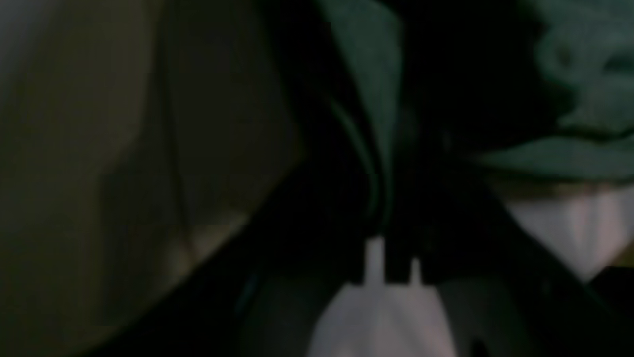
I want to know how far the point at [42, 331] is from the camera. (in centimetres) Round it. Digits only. 10
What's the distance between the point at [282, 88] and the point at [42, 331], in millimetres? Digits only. 77
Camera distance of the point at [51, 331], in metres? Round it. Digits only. 0.10
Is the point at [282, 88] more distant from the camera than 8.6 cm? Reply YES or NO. YES
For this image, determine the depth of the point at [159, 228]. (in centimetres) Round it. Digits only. 11
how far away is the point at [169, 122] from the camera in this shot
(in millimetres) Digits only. 110
